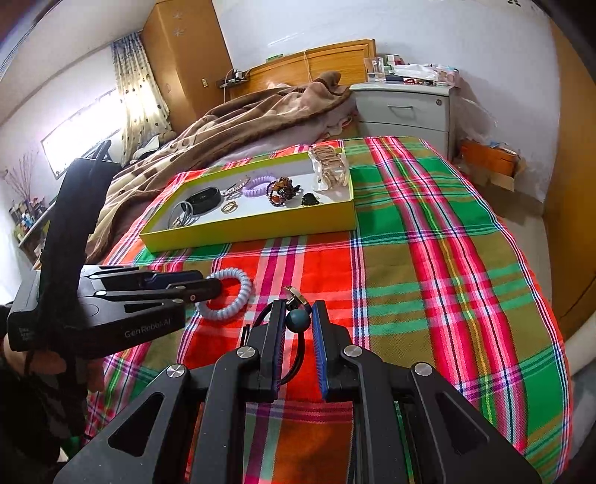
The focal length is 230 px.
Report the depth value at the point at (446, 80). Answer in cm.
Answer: 61.6 cm
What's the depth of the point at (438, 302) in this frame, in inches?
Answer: 5.5 in
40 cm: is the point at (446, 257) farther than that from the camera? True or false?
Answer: false
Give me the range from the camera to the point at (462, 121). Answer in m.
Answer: 0.702 m
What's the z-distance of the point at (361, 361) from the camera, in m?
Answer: 0.069 m
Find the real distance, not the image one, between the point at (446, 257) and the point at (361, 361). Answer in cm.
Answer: 14.4 cm
